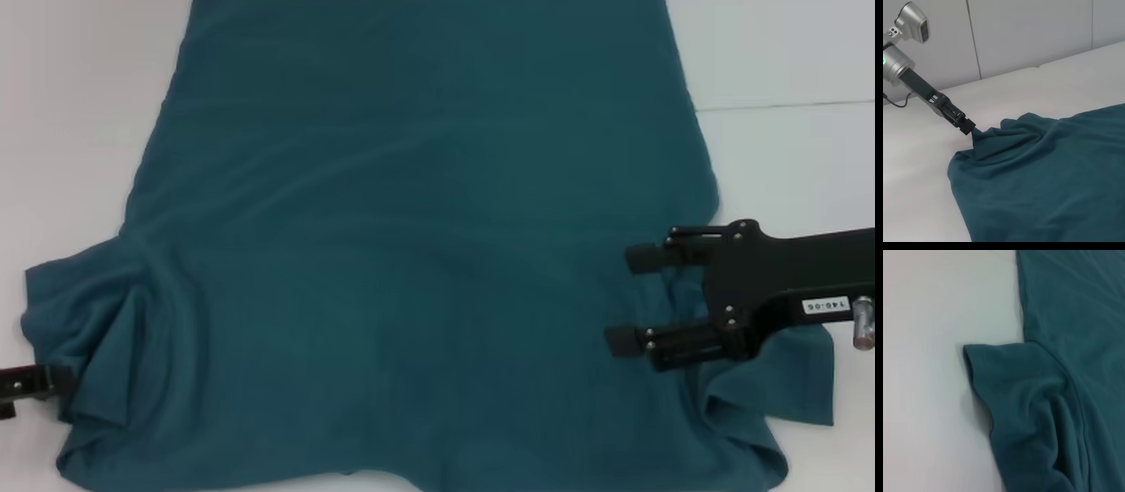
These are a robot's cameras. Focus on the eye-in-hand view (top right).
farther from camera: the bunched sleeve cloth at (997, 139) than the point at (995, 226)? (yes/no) Yes
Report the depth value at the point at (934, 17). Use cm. 75.9 centimeters
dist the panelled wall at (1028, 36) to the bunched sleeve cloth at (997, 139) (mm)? 440 millimeters
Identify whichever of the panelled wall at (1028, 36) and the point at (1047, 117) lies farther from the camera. The panelled wall at (1028, 36)
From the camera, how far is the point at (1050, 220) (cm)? 37.9 centimeters
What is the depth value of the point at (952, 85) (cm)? 85.9 centimeters
